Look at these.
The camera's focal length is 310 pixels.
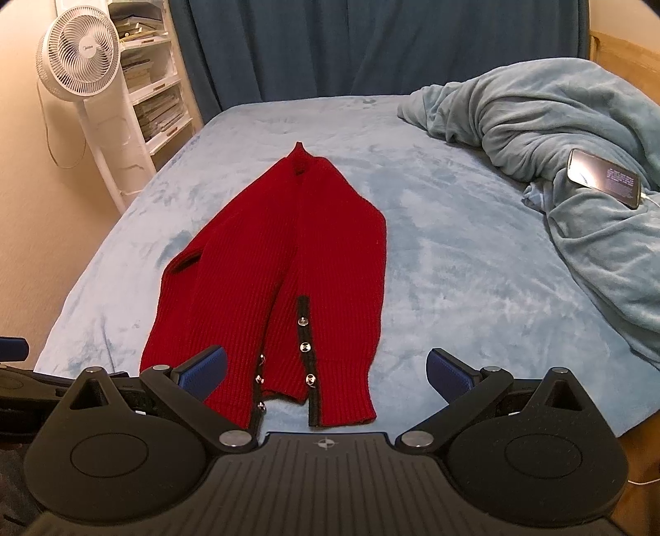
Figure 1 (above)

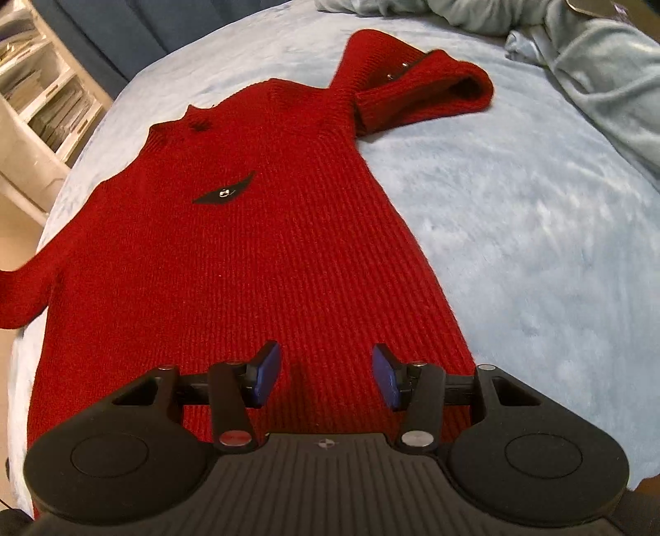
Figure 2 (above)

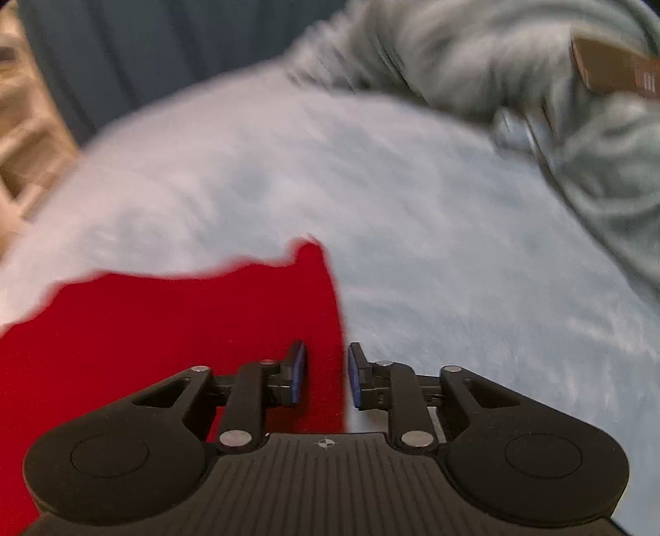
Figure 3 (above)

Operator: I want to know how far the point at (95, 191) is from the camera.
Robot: 53.8 cm
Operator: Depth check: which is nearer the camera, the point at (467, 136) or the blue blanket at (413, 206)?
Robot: the blue blanket at (413, 206)
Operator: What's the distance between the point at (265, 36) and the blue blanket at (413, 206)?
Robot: 105.0 cm
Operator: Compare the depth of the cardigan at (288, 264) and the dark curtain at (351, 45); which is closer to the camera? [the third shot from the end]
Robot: the cardigan
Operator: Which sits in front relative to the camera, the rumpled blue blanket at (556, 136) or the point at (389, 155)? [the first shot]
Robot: the rumpled blue blanket at (556, 136)
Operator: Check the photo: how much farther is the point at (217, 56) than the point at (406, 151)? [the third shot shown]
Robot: 52.5 cm
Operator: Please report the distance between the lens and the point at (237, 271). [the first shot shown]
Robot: 45.9 cm
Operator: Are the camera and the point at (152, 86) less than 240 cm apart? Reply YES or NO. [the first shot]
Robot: YES
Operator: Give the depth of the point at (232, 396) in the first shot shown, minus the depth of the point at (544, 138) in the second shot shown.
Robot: 9.0 cm
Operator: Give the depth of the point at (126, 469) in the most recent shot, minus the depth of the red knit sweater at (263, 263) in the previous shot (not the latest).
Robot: -19.3 cm
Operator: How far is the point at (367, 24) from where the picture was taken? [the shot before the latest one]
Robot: 50.9 cm
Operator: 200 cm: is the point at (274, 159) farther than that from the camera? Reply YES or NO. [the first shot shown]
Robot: NO
